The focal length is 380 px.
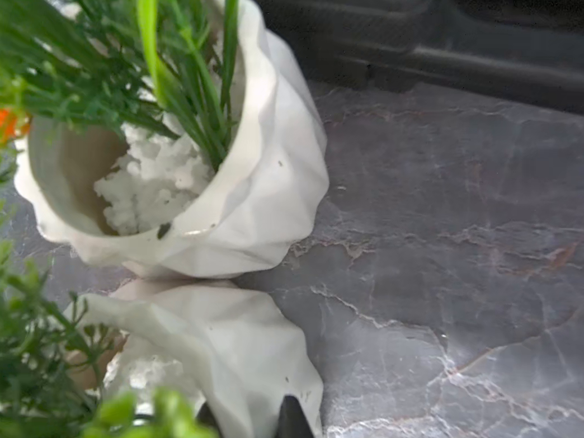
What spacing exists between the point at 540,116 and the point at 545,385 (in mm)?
88

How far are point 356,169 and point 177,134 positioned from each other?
0.078 metres

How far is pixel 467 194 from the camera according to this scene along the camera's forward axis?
5.86 inches

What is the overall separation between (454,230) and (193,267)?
9.7 cm

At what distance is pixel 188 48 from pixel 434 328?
12.2 cm

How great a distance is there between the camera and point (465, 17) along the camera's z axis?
4.45 inches

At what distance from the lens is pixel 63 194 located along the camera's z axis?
0.358 feet

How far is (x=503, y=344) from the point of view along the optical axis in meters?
0.140

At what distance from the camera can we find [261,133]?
0.300ft

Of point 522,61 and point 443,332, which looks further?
point 443,332

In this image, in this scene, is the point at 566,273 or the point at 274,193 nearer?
the point at 274,193

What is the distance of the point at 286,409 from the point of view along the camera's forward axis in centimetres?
8.8

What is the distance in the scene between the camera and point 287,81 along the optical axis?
10.6cm

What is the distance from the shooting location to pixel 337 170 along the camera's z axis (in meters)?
0.161

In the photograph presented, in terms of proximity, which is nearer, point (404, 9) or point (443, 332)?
point (404, 9)

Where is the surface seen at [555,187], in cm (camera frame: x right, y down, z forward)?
(9.2, -1.0, 14.3)

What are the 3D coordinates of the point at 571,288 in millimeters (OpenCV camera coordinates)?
(93, 22, 138)

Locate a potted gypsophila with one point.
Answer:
(236, 348)
